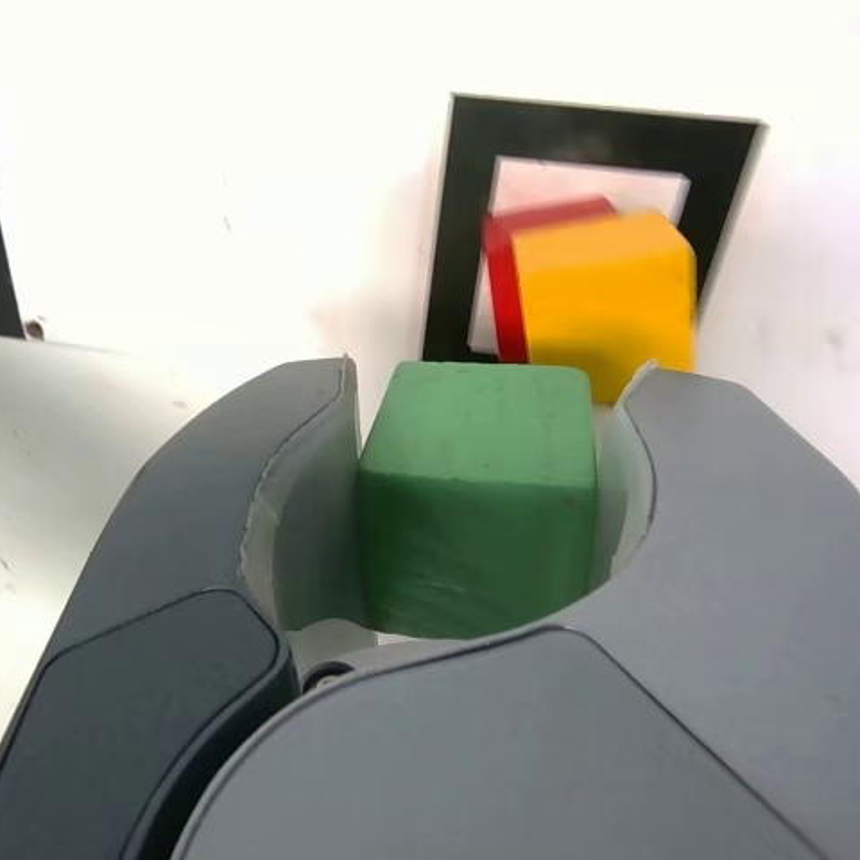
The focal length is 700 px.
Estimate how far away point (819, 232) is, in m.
0.23
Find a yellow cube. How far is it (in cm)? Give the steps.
Location: (608, 282)
Edge pixels: (523, 324), (693, 296)
Span in pixels = √((693 − 523)² + (324 − 296)²) = 172 px
True span ≈ 4.0 cm
Distance = focal length × true span ÷ span in pixels = 700 × 4.0 ÷ 172 = 16.3 cm
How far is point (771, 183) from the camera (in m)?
0.22
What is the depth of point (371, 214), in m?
0.25
